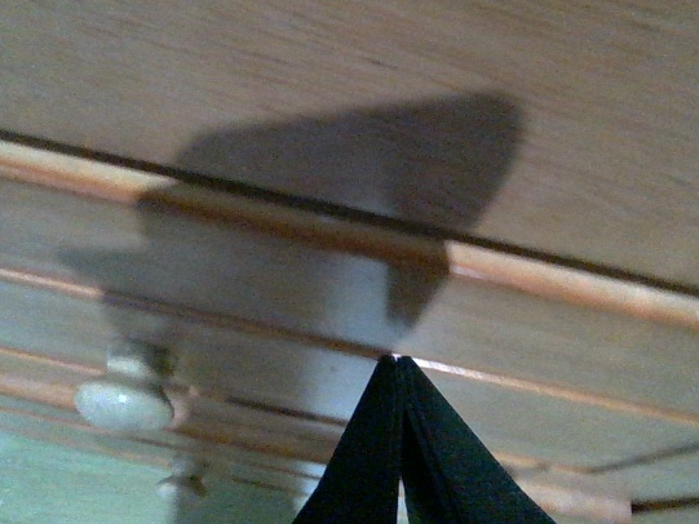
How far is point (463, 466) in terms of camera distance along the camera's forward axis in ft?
0.230

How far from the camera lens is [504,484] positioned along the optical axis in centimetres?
6.8

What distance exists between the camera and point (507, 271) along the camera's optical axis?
0.076 metres

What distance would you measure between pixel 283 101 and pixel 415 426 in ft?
0.169

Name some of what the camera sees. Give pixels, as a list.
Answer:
- knob (125, 400)

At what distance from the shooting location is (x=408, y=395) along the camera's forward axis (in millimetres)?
85

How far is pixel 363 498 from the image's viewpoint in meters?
0.065

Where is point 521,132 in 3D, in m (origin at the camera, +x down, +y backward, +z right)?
(-0.015, -0.061, 0.020)

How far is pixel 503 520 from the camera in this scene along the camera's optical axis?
62mm

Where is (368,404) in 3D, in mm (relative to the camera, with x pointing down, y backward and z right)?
(23, -83, 3)

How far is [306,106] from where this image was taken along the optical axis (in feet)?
0.203

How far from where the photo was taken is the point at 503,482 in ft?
0.225
